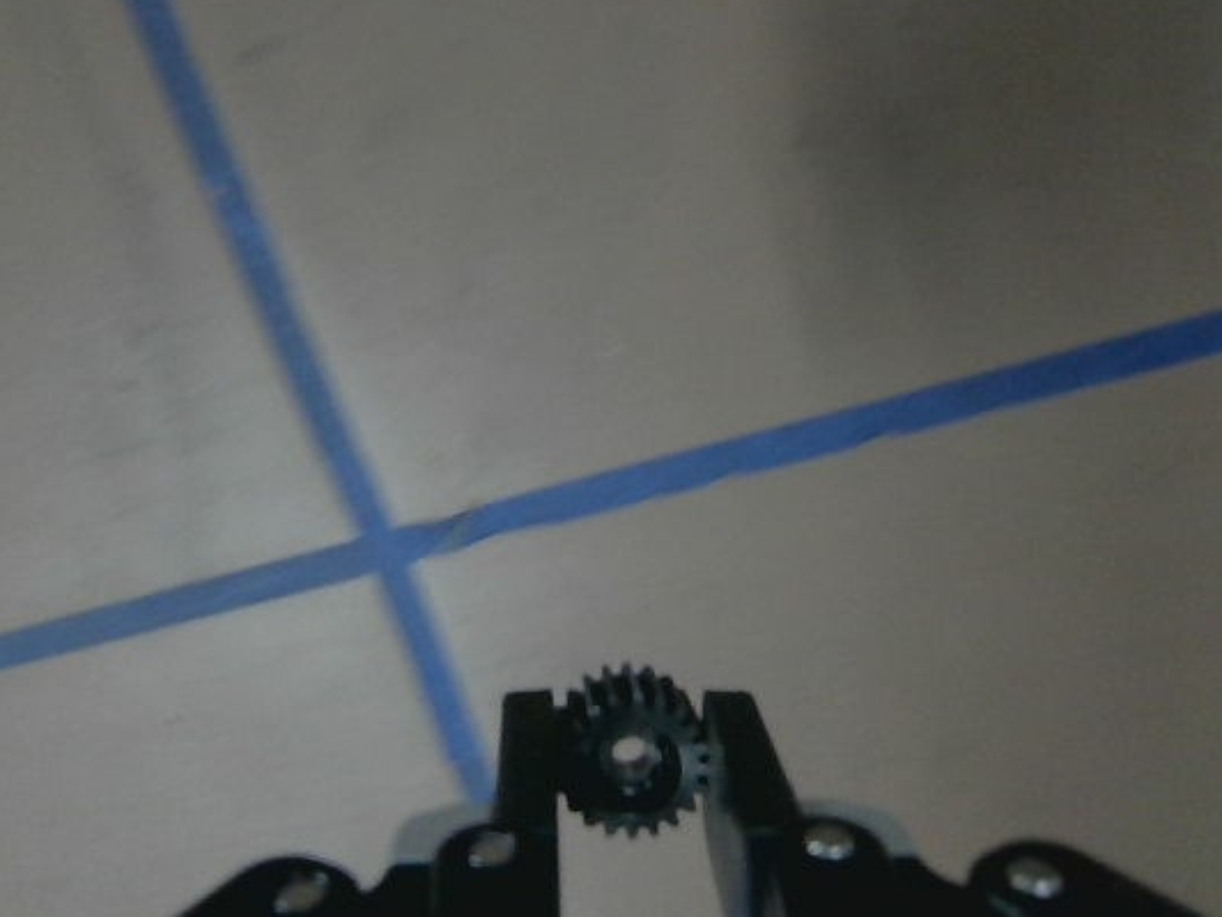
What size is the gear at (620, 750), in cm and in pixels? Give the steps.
Real size ~ 1.8 cm
Edge pixels: (566, 754), (706, 745)
Size in the image = sqrt((706 - 566)**2 + (754 - 745)**2) = 140 px
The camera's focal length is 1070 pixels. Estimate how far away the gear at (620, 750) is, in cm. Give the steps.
Distance from the camera = focal length * real size / size in the image = 1070 * 1.8 / 140 = 13.8 cm
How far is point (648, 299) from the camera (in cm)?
24.3
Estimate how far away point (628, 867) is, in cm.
28.3
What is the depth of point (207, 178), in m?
0.244
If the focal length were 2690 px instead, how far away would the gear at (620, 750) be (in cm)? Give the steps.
Distance from the camera = focal length * real size / size in the image = 2690 * 1.8 / 140 = 34.6 cm
